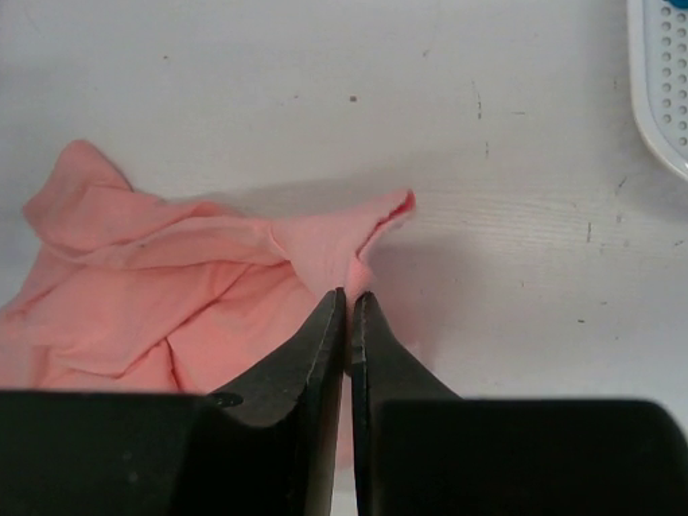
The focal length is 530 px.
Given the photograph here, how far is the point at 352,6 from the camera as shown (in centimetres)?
47.0

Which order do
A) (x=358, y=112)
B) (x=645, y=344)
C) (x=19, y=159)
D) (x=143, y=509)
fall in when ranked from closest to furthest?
(x=143, y=509) → (x=645, y=344) → (x=358, y=112) → (x=19, y=159)

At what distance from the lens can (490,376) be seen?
42.1cm

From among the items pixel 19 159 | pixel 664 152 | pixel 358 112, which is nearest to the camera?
pixel 664 152

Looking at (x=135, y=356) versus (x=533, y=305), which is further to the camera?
(x=135, y=356)

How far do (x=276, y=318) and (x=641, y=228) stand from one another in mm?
301

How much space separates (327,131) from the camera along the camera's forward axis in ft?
1.555

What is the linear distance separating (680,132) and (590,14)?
11.8cm

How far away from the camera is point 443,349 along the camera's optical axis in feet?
1.422

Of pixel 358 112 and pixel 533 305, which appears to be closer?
pixel 533 305

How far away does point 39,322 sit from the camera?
53.4cm

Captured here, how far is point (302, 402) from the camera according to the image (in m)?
0.077

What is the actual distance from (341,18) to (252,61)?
94mm

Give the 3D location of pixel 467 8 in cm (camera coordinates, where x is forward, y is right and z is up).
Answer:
(43.6, 10.5, 21.2)

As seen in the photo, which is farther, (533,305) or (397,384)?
(533,305)

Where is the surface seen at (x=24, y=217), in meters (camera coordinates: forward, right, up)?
(0.589, -0.348, 0.044)

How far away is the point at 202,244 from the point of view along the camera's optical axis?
466mm

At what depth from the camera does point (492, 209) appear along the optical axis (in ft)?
1.391

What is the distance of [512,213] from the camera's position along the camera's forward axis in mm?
419

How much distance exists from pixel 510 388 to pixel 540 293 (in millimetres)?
80

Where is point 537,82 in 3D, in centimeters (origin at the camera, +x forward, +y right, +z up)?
(41.5, 15.7, 14.2)

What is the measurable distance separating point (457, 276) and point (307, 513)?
0.378m

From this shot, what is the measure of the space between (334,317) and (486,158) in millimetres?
342
